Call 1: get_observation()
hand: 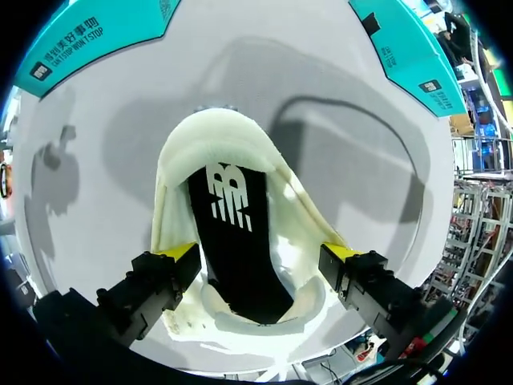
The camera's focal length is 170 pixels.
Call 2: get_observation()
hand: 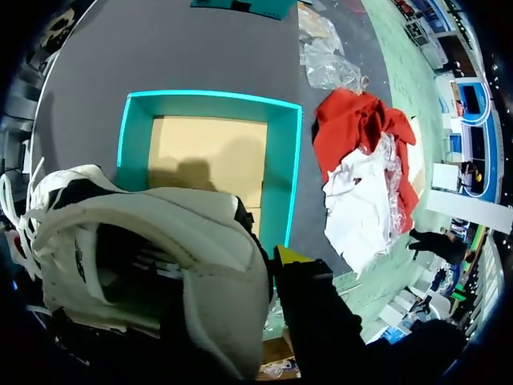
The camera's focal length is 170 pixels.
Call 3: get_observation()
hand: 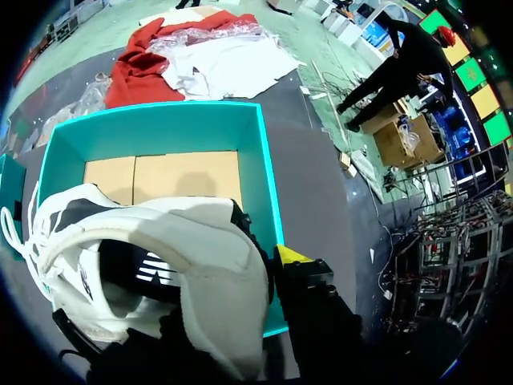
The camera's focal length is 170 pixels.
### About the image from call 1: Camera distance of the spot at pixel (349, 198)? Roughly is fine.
Its depth is about 21cm.

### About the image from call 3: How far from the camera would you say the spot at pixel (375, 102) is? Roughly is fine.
128cm, roughly.

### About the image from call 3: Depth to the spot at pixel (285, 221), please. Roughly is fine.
Approximately 34cm.

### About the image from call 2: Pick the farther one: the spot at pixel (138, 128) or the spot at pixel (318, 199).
Probably the spot at pixel (318, 199).

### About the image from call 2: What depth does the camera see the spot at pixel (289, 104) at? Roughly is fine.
Approximately 27cm.

